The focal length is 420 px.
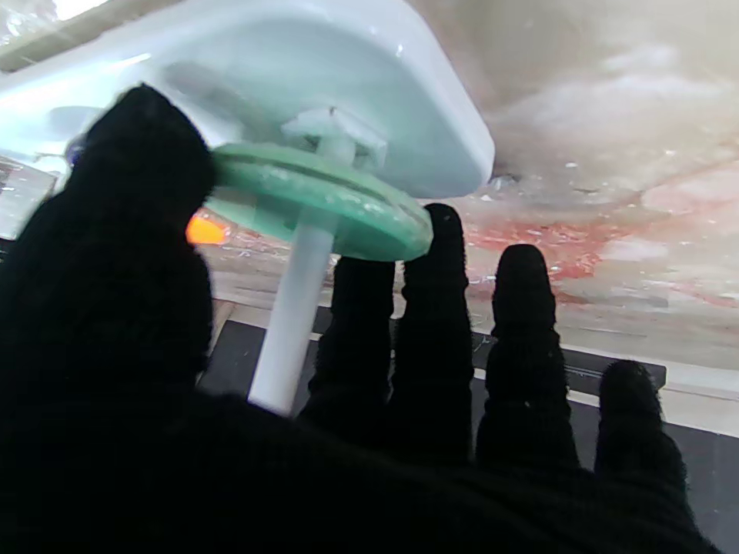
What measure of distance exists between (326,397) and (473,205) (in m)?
0.095

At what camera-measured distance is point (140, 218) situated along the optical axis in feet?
0.231

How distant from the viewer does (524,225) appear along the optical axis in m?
0.178

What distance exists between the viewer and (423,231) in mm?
102

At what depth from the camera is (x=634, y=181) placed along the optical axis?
121 millimetres

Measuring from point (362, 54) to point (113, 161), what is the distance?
0.046 meters

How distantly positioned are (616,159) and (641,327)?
326mm

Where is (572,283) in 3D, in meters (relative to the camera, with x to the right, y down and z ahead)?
(0.134, 0.004, 0.264)

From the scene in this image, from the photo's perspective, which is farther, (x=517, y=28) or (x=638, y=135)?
(x=638, y=135)

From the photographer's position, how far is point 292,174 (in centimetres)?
8.7

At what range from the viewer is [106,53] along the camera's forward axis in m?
0.103

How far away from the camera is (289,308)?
10.4 centimetres

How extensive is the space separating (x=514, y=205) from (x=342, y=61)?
10.2 cm

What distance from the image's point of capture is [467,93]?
0.099 m

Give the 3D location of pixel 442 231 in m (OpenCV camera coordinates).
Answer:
(0.023, -0.015, 0.131)

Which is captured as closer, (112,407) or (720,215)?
(112,407)

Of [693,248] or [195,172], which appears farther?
[693,248]

